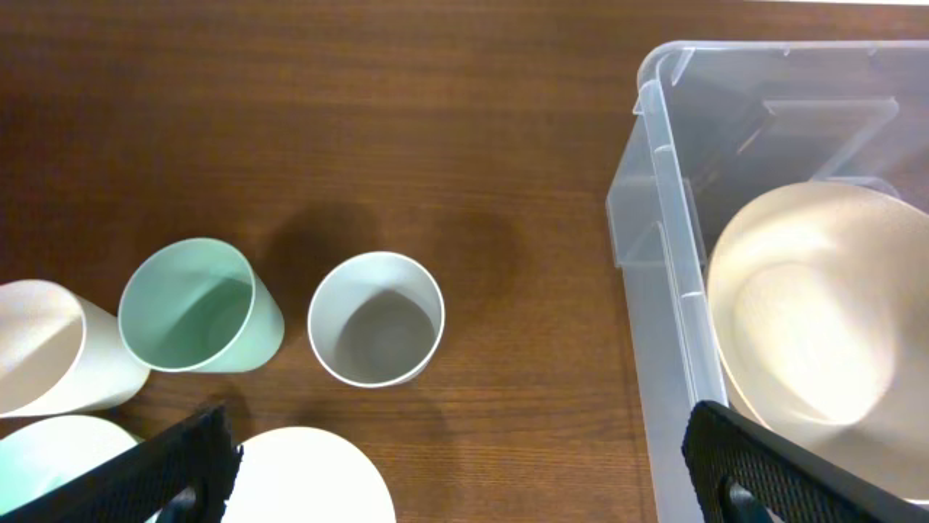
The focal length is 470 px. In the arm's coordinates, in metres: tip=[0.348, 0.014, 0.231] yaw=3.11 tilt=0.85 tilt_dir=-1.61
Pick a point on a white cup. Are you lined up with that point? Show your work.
White cup: at (375, 315)
Going straight down, the gripper lands at: (461, 448)
Error right in the image ≈ -0.066 m
Error up in the image ≈ 0.092 m
Image right, in the arm's axes = (cos(yaw), sin(yaw)) = (cos(3.11), sin(3.11)) = (-1.000, 0.032)
Image up, in the arm's axes = (-sin(yaw), cos(yaw)) = (-0.032, -1.000)
Move = error right * image right + error up * image up = -0.066 * (-1.000, 0.032) + 0.092 * (-0.032, -1.000) = (0.063, -0.094) m
Goal = tip + move = (0.348, 0.014) + (0.063, -0.094) = (0.411, -0.080) m
Distance to move = sqrt(0.063^2 + (-0.094)^2) = 0.113 m
Lined up (within 0.02 m)? 0.113 >= 0.02, so no
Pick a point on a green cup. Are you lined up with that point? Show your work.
Green cup: at (196, 304)
Going straight down, the gripper lands at: (461, 448)
Error right in the image ≈ -0.183 m
Error up in the image ≈ 0.090 m
Image right, in the arm's axes = (cos(yaw), sin(yaw)) = (cos(3.11), sin(3.11)) = (-1.000, 0.032)
Image up, in the arm's axes = (-sin(yaw), cos(yaw)) = (-0.032, -1.000)
Move = error right * image right + error up * image up = -0.183 * (-1.000, 0.032) + 0.090 * (-0.032, -1.000) = (0.180, -0.096) m
Goal = tip + move = (0.348, 0.014) + (0.180, -0.096) = (0.528, -0.082) m
Distance to move = sqrt(0.180^2 + (-0.096)^2) = 0.204 m
Lined up (within 0.02 m)? 0.204 >= 0.02, so no
